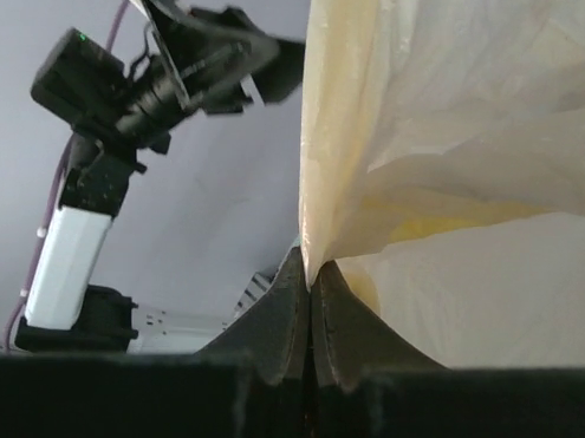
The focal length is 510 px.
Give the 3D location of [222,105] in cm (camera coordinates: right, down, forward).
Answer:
(-5.8, -9.6, 43.0)

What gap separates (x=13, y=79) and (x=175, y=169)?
29.5 centimetres

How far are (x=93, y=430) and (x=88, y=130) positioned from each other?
491mm

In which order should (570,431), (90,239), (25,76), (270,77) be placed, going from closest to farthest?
1. (570,431)
2. (270,77)
3. (90,239)
4. (25,76)

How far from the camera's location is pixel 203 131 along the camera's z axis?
3.133 feet

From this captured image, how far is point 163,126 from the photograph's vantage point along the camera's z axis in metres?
0.482

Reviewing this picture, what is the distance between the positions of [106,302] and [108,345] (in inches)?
2.05

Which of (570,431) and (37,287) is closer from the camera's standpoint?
(570,431)

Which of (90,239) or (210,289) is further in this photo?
(210,289)

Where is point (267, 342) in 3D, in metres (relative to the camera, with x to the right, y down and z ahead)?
(-0.004, 0.019, 0.080)

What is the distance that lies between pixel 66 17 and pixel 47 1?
3.2cm

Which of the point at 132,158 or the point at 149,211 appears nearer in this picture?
the point at 132,158

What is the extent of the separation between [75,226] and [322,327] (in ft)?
1.617

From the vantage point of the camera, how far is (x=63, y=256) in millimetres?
537

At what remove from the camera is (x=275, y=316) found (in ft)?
0.299

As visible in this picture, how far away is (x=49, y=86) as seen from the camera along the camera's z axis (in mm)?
445

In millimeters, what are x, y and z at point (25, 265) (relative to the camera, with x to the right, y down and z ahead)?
(-444, 76, 870)

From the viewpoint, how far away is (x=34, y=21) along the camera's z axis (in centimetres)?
76.6

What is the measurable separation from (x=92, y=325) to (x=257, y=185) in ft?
1.627

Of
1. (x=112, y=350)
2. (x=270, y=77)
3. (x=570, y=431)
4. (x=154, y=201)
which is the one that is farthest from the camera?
(x=154, y=201)

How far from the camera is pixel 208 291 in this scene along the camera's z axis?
3.497 feet

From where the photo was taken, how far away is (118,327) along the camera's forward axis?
645 millimetres

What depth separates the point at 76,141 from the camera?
0.488 meters
